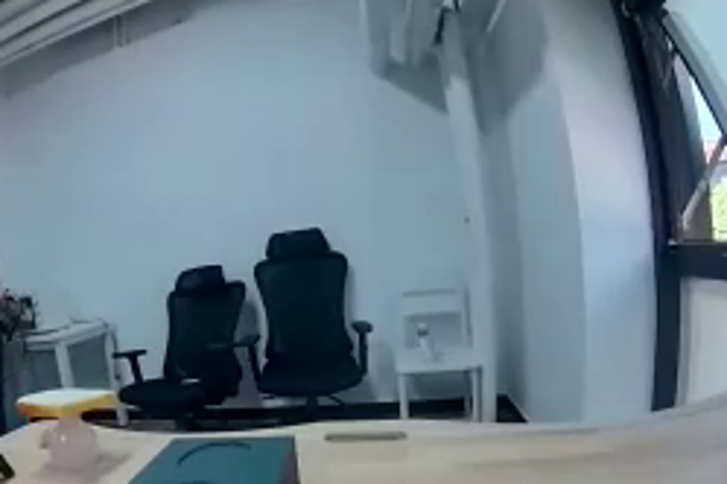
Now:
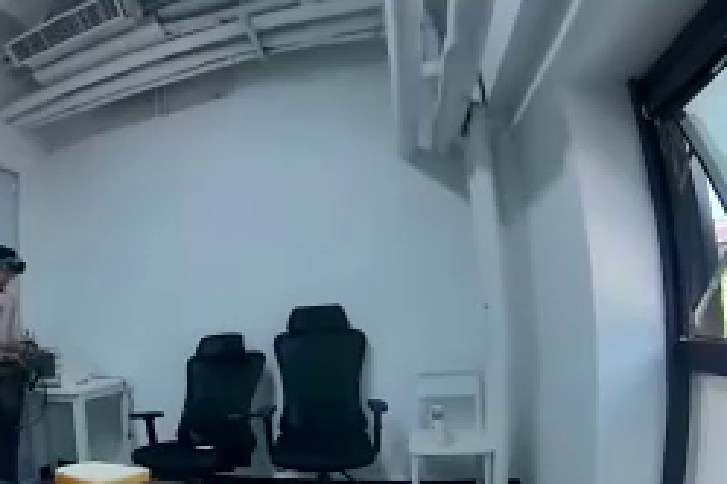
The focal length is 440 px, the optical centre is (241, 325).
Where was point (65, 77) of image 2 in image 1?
[17, 15]
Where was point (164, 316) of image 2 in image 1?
[140, 250]
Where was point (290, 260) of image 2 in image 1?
[265, 185]
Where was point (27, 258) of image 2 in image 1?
out of view
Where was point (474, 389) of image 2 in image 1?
[459, 305]
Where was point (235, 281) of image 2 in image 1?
[209, 208]
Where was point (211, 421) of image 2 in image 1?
[196, 354]
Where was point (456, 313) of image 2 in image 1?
[437, 230]
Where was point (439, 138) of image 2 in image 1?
[412, 49]
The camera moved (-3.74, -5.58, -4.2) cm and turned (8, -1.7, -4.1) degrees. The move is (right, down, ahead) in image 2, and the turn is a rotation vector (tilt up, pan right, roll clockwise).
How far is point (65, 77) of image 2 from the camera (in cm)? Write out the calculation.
Match in image 1: (17, 15)
Lens distortion: too large to triangulate
Depth by eye ≈ 268.6 cm
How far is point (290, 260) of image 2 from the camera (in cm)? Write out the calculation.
Match in image 1: (265, 185)
Lens distortion: small
Without the rotation = (265, 185) rotated by (-8, 1.7, 4.1) degrees = (285, 252)
Parallax in y = 252 − 260 = -8 px, too small to triangulate
Depth by eye ≈ 269.3 cm
